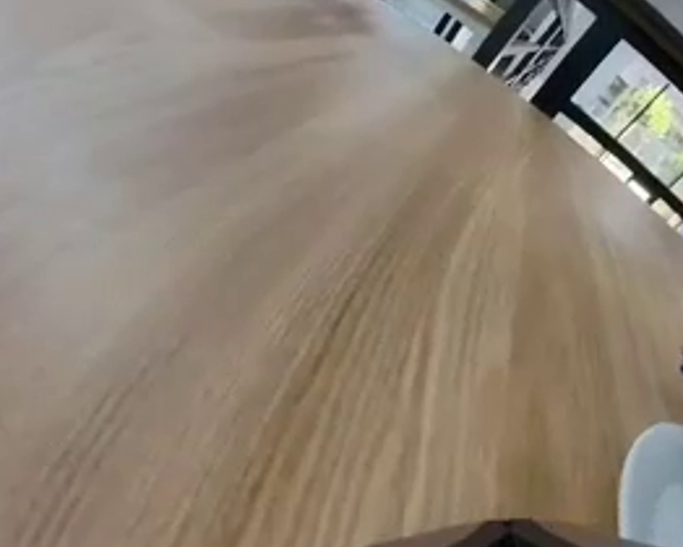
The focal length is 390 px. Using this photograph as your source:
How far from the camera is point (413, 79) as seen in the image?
0.342 meters

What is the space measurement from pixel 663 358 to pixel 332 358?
0.760 feet

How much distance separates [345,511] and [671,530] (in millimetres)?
140

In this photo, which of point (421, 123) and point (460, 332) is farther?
point (421, 123)

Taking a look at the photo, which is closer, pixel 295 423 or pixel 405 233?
pixel 295 423

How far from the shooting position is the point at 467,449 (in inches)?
4.37

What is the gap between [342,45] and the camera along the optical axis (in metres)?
0.326

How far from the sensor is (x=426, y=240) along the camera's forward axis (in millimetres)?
180

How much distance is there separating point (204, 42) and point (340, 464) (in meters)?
0.241

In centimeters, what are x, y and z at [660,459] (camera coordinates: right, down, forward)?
(13.6, 8.3, 12.1)

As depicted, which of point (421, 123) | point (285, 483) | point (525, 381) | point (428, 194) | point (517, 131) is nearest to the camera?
point (285, 483)

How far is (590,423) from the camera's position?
135 millimetres

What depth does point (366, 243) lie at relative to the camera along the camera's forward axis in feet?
0.537

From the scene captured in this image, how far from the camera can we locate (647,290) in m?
0.267

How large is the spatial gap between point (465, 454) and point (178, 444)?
79 mm

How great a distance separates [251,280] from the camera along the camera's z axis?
0.131 meters

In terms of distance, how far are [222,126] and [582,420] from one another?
20.2cm

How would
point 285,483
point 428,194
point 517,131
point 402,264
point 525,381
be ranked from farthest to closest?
point 517,131 → point 428,194 → point 402,264 → point 525,381 → point 285,483

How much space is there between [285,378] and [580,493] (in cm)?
10.9

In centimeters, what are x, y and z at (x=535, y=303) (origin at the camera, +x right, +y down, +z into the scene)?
(9.5, 1.4, 18.1)

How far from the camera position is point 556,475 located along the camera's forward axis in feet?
0.366

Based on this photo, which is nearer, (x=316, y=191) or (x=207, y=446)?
(x=207, y=446)

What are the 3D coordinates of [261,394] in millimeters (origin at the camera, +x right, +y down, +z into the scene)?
(-22, 31, 106)
